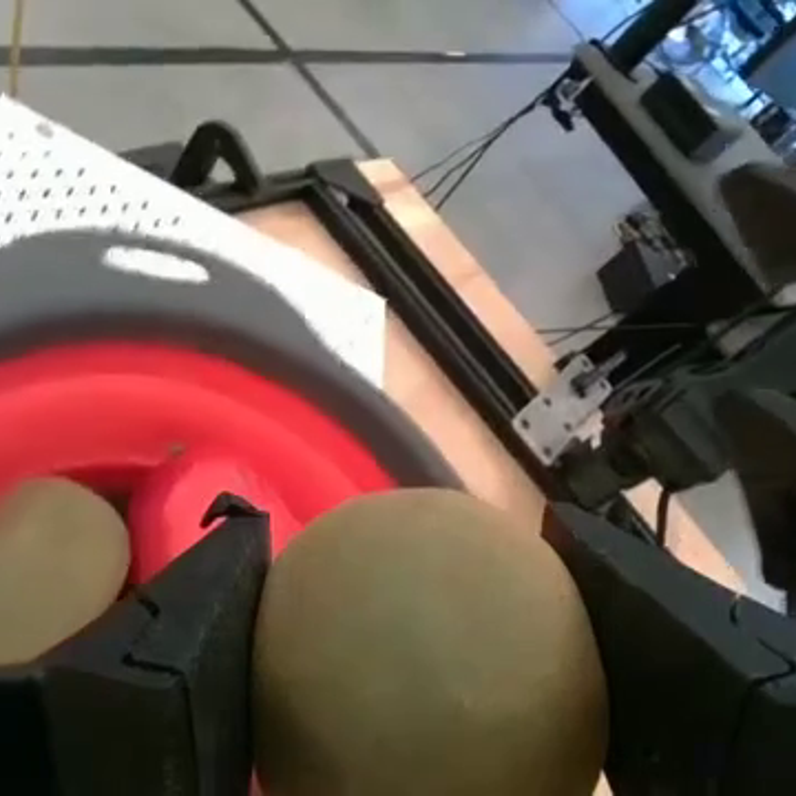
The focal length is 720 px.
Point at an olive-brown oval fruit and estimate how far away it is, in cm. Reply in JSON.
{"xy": [432, 677], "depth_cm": 7.6}
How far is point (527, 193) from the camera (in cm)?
306.1
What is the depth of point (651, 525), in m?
0.662
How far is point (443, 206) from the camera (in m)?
2.598
